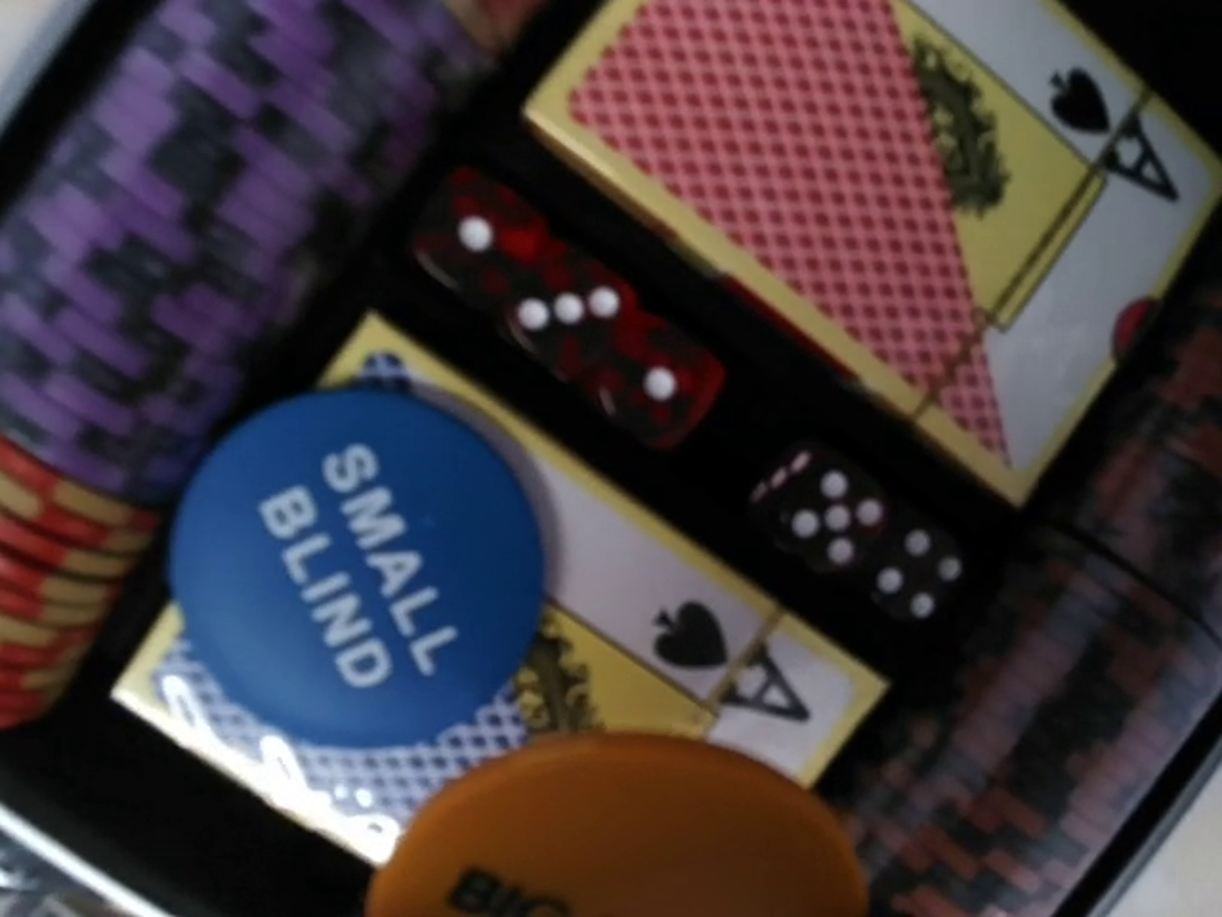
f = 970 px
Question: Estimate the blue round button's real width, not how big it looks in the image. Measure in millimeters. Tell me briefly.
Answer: I'd put it at 48 mm.

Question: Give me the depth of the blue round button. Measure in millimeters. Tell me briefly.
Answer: It's roughly 122 mm from the lens.

